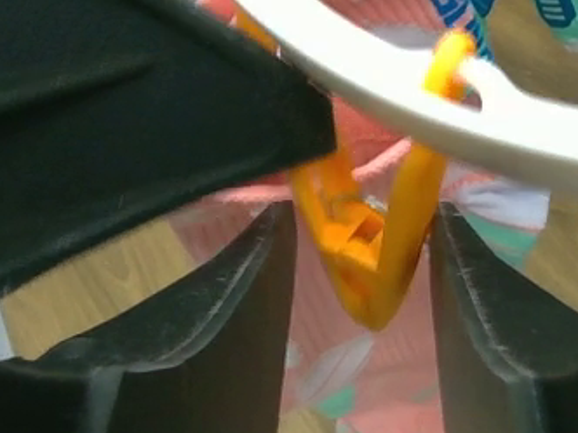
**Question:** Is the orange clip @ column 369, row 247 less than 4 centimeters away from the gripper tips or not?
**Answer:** Yes.

